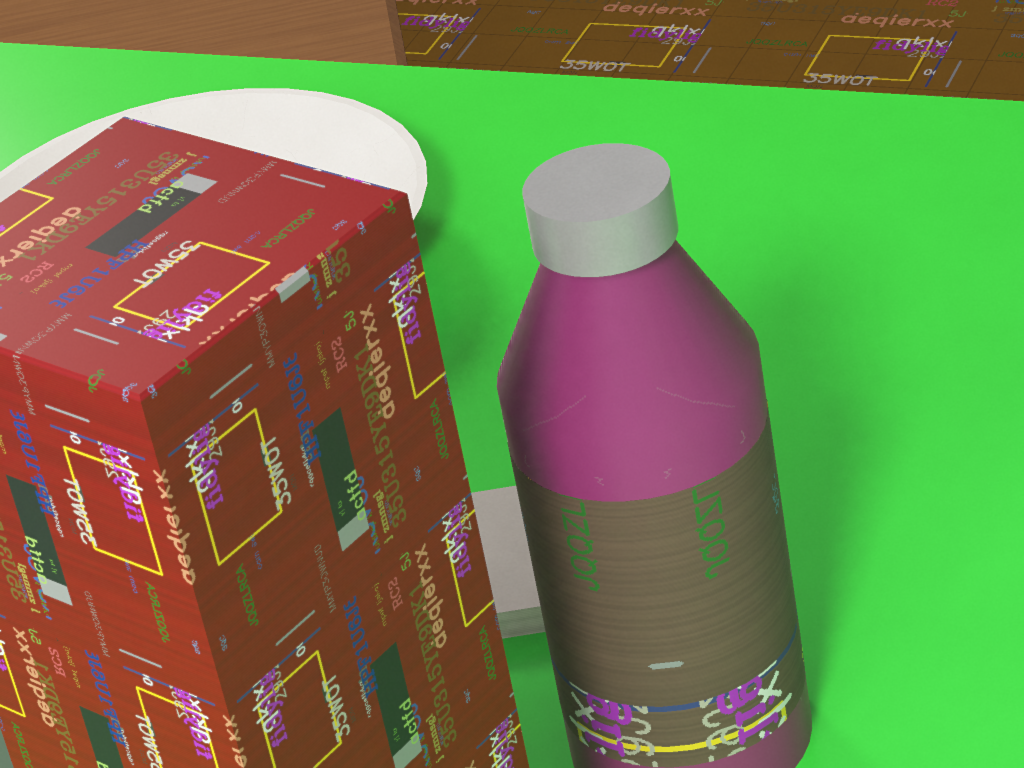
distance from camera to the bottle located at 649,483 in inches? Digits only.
24.5
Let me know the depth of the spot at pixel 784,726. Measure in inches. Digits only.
26.5
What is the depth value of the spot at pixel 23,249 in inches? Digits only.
21.2
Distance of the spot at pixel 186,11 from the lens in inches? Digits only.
78.6
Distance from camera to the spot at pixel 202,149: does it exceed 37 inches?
no
